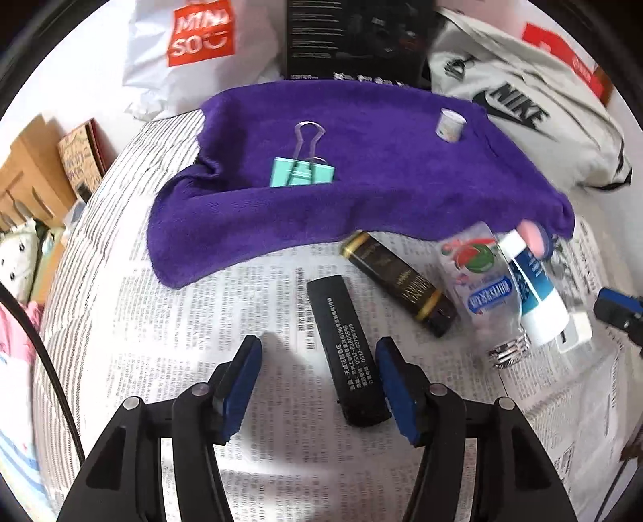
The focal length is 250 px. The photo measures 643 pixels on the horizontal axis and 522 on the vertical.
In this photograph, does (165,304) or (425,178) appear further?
(425,178)

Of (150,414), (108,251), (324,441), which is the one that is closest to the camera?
(150,414)

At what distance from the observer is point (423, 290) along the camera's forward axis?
0.129 metres

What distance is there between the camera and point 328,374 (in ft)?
0.378

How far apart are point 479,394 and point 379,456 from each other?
67 mm

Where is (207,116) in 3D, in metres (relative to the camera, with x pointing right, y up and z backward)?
(-0.108, 0.159, -0.185)

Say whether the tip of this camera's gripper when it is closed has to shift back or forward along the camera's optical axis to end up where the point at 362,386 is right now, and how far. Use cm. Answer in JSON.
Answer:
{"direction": "back", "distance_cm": 2.8}

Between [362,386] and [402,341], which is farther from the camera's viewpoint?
[402,341]

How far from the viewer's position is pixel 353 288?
14.0cm

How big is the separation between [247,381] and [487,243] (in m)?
0.138

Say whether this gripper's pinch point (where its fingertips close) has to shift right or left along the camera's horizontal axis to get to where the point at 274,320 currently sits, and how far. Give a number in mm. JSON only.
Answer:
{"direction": "left", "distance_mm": 23}

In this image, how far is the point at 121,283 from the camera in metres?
0.132

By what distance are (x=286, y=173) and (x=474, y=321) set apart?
0.146m

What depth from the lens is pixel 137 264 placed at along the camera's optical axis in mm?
139

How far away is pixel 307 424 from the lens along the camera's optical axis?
101mm

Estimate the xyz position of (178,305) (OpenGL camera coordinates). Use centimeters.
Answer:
(-8.2, -1.6, -12.9)

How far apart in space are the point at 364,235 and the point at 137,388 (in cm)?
16.4

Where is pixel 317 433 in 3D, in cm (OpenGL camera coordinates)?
(0.0, -7.2, -9.9)

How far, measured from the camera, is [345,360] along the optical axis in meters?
0.110

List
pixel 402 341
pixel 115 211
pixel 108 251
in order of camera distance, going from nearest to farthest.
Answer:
pixel 402 341, pixel 108 251, pixel 115 211

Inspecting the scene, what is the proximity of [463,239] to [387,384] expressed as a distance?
0.290ft

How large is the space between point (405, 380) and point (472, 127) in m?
0.337

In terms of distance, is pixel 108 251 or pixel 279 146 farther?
pixel 279 146

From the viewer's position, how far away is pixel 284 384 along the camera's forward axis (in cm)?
11.2

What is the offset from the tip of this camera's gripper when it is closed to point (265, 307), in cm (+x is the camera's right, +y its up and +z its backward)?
(-2.9, 1.9, -0.1)

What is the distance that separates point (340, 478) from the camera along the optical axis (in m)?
0.086

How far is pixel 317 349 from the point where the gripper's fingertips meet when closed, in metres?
0.009
